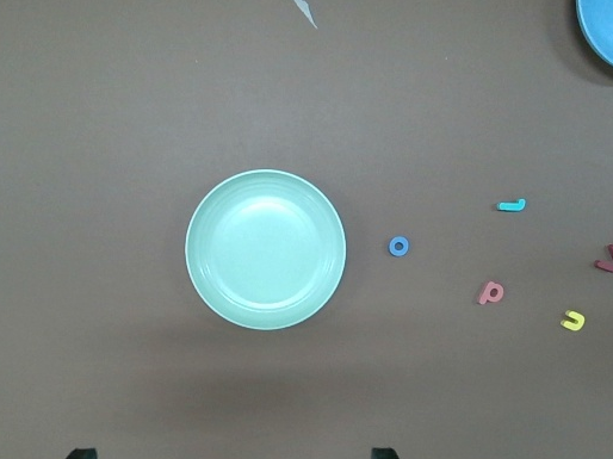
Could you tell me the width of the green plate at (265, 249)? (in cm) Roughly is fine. Approximately 20 cm.
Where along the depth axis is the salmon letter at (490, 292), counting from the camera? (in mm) It's 599 mm away.
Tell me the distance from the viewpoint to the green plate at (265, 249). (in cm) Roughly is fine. The depth is 58 cm.
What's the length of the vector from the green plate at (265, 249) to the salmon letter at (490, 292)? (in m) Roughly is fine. Straight line: 0.30 m.
